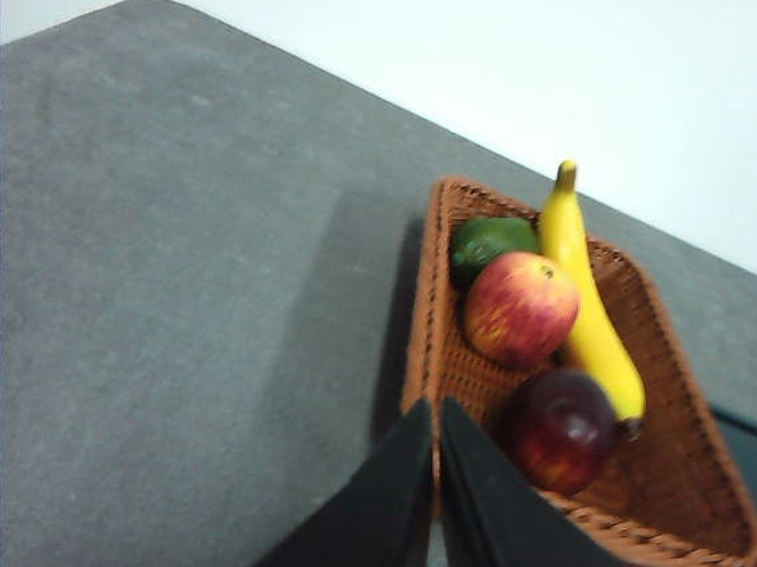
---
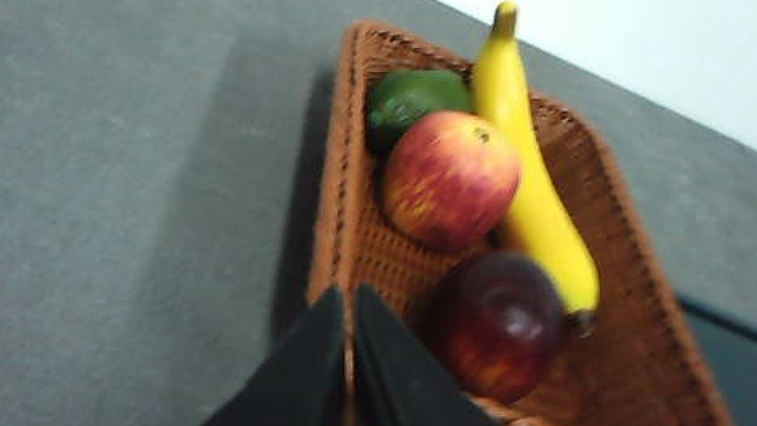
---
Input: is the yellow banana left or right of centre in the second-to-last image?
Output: Right
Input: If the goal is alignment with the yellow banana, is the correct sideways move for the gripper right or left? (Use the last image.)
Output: Right
